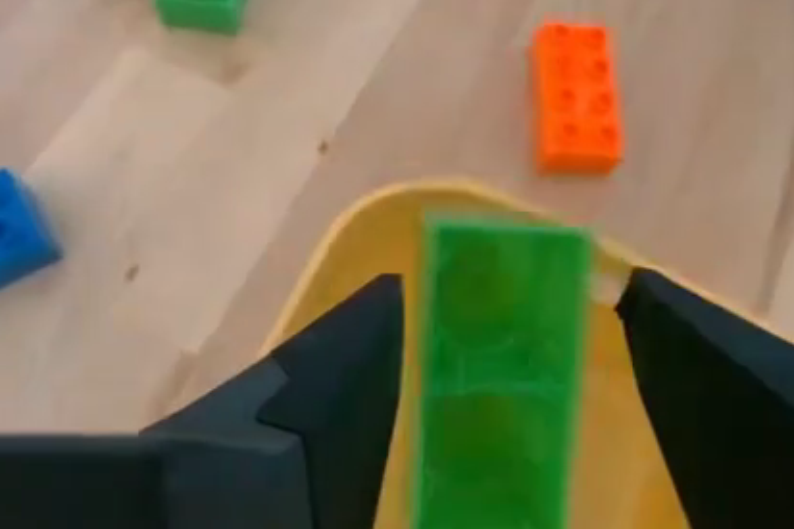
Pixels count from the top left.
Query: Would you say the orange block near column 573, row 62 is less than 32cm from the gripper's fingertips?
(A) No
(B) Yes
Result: (B) Yes
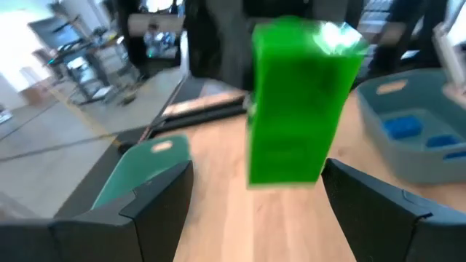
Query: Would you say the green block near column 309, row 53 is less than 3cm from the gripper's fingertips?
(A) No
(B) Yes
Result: (A) No
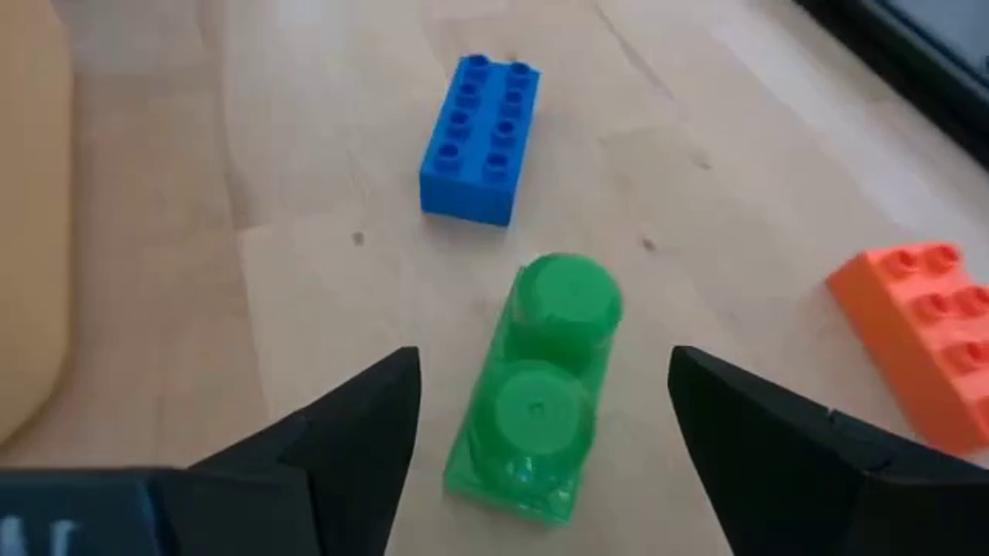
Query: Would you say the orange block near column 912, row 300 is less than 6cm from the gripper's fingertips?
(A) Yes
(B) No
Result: (B) No
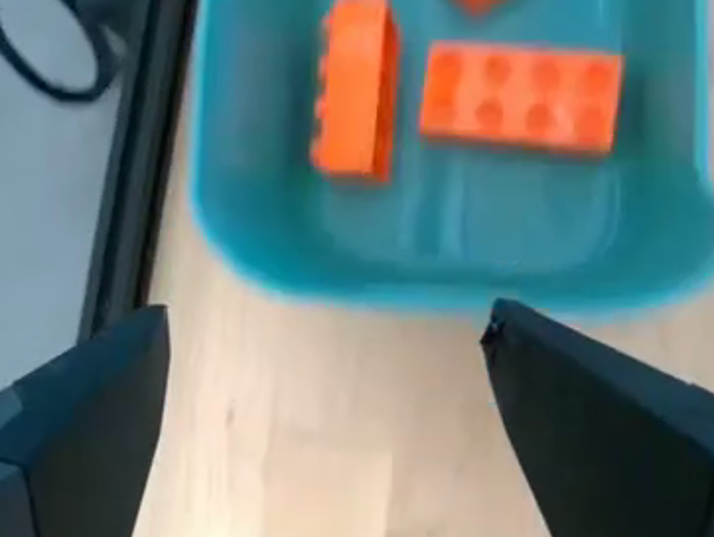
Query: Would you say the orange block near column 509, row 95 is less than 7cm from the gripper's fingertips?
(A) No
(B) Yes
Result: (A) No
